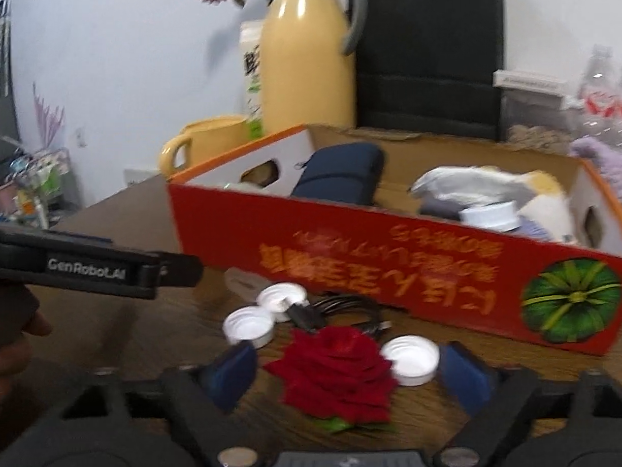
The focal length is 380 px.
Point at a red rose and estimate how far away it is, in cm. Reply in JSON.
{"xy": [334, 371], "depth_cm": 15.3}
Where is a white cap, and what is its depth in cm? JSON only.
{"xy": [413, 355], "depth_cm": 19.2}
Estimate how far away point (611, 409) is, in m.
0.073
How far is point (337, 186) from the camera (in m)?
0.271
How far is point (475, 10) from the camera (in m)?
0.432
